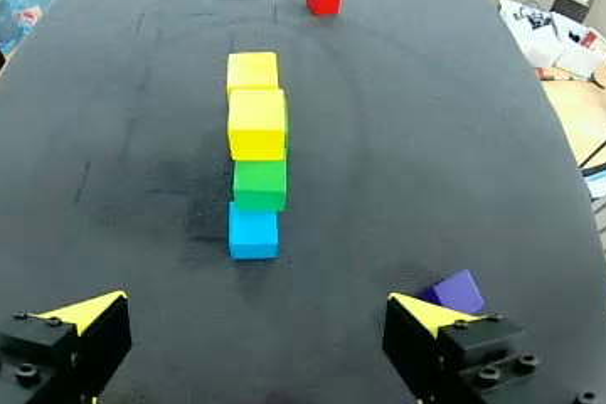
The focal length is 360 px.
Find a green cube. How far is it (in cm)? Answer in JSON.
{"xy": [260, 186], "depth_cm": 20.3}
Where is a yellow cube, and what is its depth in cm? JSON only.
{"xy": [256, 110], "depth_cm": 19.3}
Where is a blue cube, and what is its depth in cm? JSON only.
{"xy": [251, 228], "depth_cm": 21.9}
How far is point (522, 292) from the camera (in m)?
0.212
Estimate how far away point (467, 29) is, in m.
0.379
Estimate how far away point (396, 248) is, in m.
0.240
